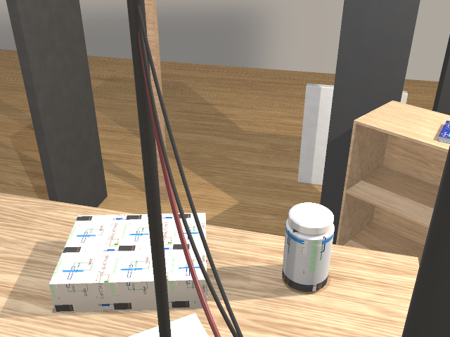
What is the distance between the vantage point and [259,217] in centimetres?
248.5

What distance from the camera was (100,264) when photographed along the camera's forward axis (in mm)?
664

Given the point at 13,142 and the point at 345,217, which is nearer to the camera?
the point at 345,217

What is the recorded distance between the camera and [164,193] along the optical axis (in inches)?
102.97

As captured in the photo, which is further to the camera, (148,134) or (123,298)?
(123,298)

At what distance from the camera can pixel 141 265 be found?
0.66 metres

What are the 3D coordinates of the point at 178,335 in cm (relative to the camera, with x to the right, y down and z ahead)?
(-6.1, 21.9, 60.0)

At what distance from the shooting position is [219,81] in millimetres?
4538

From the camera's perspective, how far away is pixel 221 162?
304.1cm

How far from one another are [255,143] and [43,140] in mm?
1628

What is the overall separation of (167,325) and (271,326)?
156 mm

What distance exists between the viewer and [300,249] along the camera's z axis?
0.65 meters

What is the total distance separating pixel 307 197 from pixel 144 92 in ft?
7.63

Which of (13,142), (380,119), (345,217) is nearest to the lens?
(380,119)

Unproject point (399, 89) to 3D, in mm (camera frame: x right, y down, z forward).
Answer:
(677, -306, 1781)

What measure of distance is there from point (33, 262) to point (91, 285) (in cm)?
17.4

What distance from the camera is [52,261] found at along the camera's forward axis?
2.471 ft

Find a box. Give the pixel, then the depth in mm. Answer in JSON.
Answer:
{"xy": [123, 265], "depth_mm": 663}
